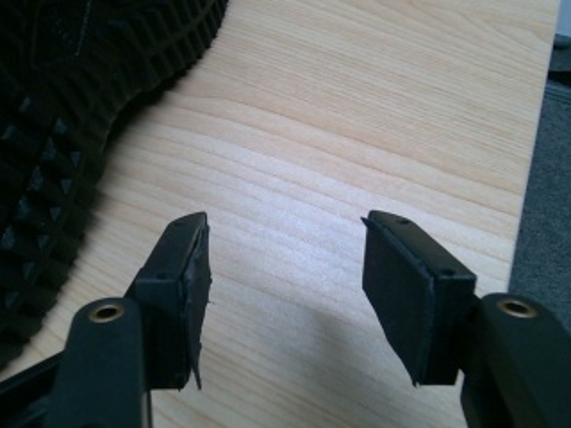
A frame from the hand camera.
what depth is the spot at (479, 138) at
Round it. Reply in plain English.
Around 17 cm.
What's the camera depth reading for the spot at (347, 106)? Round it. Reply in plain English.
Around 17 cm.
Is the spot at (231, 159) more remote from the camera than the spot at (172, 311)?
yes
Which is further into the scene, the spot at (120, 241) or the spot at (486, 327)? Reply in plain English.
It would be the spot at (120, 241).
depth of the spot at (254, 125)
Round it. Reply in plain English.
It's roughly 17 cm from the lens.
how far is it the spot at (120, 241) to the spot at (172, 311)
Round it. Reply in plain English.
About 8 cm, straight-line.
